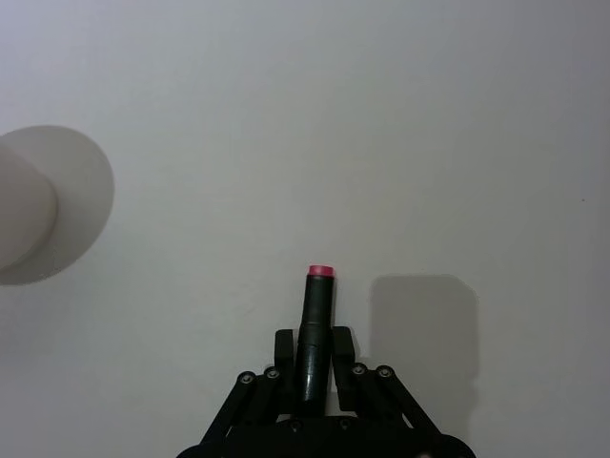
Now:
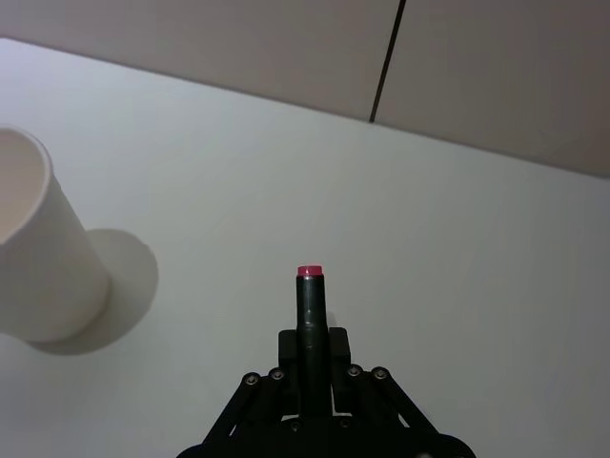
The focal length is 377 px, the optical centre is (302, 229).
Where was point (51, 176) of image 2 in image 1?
out of view
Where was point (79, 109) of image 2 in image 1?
out of view
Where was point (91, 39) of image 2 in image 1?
out of view
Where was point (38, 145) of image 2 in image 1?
out of view
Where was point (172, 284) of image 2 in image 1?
[132, 195]
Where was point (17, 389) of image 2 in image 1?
out of view
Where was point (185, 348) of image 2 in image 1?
[152, 273]
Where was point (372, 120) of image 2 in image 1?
out of view
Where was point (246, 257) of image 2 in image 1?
[222, 156]
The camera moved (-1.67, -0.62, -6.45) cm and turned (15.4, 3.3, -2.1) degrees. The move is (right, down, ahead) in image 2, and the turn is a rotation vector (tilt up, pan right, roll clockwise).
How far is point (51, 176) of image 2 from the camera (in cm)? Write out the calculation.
Same point in image 1: out of view, so can't triangulate
Estimated depth: about 18.1 cm
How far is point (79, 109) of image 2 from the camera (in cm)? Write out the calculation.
Same point in image 1: out of view, so can't triangulate
Estimated depth: about 35.5 cm
